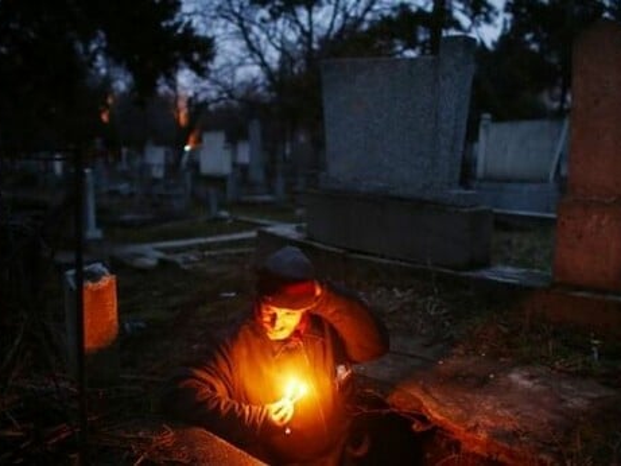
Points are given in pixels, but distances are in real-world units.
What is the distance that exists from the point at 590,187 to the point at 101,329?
390cm

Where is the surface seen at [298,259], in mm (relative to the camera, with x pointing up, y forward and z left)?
(-109, 2552, 50)

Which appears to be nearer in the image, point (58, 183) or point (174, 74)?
point (174, 74)

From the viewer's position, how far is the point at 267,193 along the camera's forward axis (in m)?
21.4

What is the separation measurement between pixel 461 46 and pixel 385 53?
8.50m

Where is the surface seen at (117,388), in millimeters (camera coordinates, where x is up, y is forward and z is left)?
(-905, 3626, 1118)

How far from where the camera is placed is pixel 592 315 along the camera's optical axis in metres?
4.72

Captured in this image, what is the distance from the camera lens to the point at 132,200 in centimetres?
2019

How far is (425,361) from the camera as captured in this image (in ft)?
14.5

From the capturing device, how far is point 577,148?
491cm

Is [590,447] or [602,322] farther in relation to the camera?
[602,322]

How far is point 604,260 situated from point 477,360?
138cm

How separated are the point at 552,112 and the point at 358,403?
2726cm

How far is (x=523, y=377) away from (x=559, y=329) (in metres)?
1.01

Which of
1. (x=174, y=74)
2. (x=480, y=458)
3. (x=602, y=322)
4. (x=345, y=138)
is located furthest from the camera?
(x=174, y=74)

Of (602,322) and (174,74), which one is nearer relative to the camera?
(602,322)

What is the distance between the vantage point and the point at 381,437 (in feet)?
12.4

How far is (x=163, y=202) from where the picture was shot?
17777 millimetres

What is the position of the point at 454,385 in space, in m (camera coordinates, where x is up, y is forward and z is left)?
(-0.99, 3.94, -0.93)

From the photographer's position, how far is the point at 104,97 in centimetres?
3009

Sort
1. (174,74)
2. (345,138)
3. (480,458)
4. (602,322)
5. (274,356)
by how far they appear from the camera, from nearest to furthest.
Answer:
(274,356) < (480,458) < (602,322) < (345,138) < (174,74)

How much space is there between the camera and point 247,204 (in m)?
18.8

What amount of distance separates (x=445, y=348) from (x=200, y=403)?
8.70 feet
